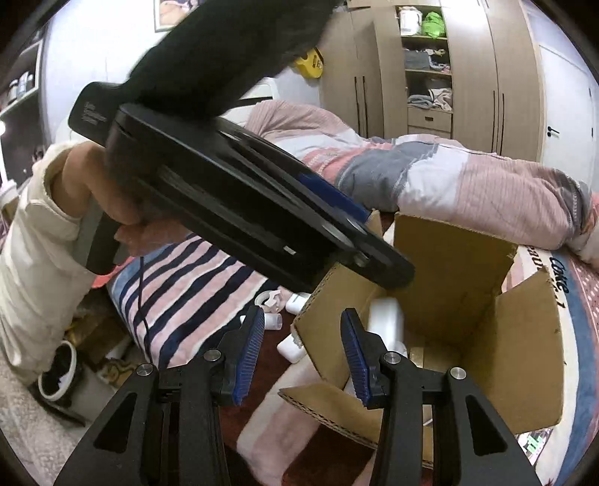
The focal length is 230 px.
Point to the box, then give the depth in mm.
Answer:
(468,299), 198 mm

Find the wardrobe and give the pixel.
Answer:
(431, 75)

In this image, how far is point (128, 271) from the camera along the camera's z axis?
50.9 cm

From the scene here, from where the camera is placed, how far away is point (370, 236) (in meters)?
0.085

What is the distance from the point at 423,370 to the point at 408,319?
23.1 cm

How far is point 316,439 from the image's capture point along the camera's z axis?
0.196 metres

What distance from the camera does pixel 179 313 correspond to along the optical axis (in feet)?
1.255

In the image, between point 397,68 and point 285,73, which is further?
point 285,73

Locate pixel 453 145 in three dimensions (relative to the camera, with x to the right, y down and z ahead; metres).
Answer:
(0.673, -0.476, 0.757)

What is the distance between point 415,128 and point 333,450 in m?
2.201

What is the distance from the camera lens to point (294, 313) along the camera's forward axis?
349 millimetres

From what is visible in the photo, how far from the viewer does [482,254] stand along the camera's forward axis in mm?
165

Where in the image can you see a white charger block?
[386,322]

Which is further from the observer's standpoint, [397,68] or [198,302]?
[397,68]

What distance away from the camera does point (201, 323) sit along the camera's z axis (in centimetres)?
36.1

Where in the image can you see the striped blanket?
[195,277]

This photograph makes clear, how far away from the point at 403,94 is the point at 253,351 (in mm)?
2144

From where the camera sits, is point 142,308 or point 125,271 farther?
point 125,271

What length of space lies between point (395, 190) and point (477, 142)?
1.647 metres

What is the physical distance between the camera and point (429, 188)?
1.595ft

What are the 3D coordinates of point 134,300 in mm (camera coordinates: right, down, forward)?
(-379, 106, 423)
